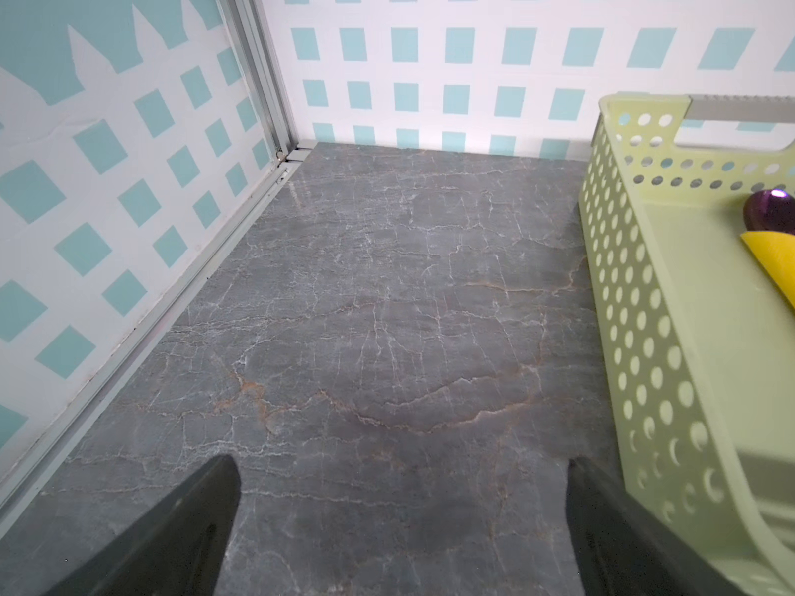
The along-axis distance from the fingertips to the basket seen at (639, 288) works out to 3.3 in.
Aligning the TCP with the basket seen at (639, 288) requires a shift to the right.
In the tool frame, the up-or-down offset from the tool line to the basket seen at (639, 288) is 0.5 in up.
